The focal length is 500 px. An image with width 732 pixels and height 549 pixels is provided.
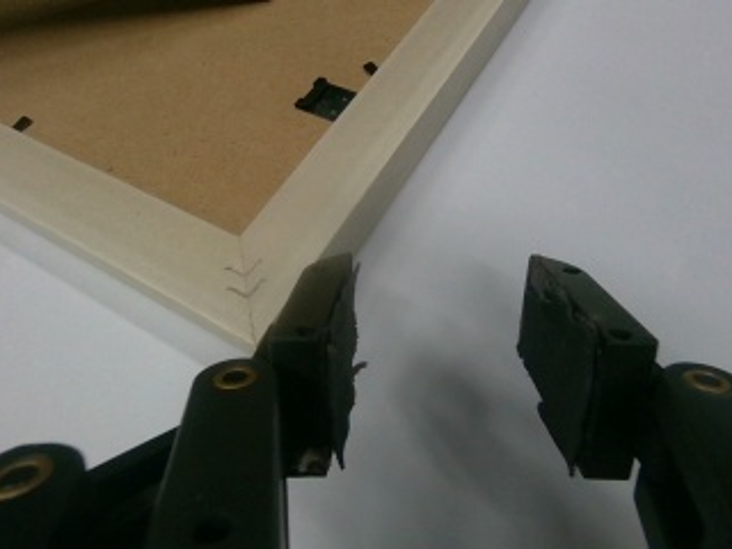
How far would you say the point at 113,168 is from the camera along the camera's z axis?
0.525 ft

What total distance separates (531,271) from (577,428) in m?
0.031

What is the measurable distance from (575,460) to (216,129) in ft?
0.462

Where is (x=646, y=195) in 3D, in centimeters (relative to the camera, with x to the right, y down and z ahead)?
(8.5, -2.4, 14.6)

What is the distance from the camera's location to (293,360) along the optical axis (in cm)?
7.2

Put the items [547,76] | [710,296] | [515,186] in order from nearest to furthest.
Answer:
[710,296] < [515,186] < [547,76]

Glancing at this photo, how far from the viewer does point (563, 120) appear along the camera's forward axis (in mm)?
164

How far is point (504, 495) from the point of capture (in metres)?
0.112

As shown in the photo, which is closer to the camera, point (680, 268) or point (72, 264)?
point (680, 268)

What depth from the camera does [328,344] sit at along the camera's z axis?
7.3 cm

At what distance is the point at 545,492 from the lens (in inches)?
4.36

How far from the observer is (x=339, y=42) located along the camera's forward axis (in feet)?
0.574

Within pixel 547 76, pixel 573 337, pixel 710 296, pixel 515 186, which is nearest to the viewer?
pixel 573 337

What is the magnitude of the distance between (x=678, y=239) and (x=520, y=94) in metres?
0.072

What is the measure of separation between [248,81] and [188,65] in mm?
26

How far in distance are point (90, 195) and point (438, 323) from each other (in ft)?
0.352

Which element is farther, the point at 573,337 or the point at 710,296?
the point at 710,296

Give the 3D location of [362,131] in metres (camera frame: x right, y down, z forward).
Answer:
(-0.001, -0.042, 0.147)

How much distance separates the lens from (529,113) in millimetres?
167

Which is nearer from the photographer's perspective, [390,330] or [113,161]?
[390,330]

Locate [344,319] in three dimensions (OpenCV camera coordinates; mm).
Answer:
(-4, 8, 85)

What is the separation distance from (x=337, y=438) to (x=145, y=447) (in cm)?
2.7

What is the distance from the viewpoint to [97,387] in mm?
137
